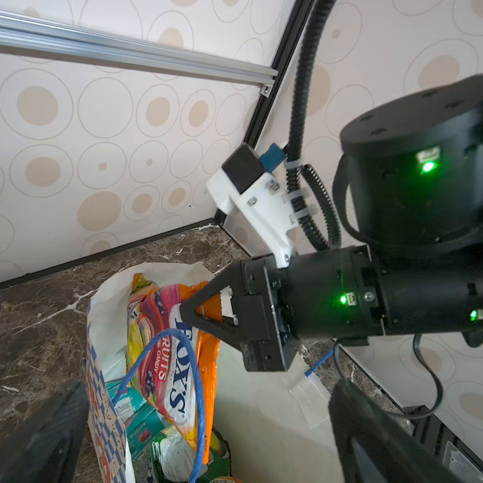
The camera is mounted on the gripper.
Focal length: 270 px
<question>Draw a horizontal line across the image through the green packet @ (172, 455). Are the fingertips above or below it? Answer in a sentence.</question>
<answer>In the image, the fingertips are above the green packet @ (172, 455).</answer>
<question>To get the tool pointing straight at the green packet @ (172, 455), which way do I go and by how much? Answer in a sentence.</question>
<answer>Aiming the tool tip at the green packet @ (172, 455) without moving forward requires 44 mm left and 296 mm down.</answer>
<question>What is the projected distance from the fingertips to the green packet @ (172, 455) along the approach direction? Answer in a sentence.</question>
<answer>In the pointing direction, the distance still to close between the jaws and the green packet @ (172, 455) is 133 mm.</answer>
